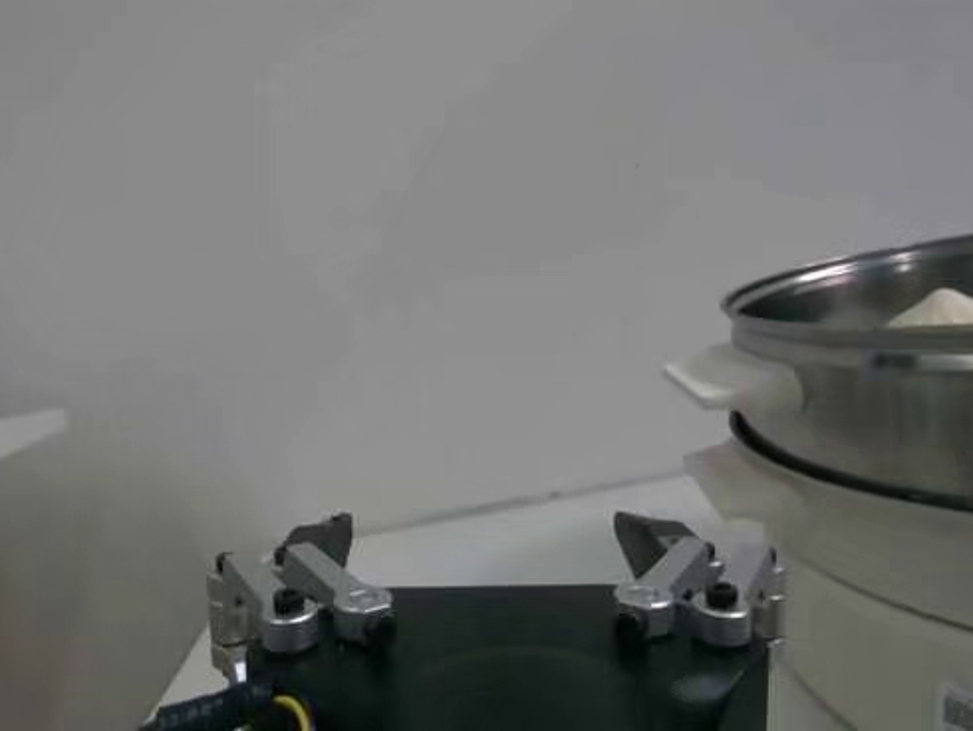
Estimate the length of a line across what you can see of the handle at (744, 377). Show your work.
Real span ≈ 6.5 cm
Endpoints: (670, 377), (797, 377)
Span in the image = 797 - 670 = 127 px
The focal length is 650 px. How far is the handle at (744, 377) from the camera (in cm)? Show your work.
Depth = focal length × real span / span in the image = 650 × 6.5 / 127 = 33.3 cm
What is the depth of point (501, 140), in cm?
63.3
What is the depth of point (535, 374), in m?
0.679
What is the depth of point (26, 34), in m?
0.618
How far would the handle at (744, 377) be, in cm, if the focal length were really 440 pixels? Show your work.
Depth = focal length × real span / span in the image = 440 × 6.5 / 127 = 22.5 cm
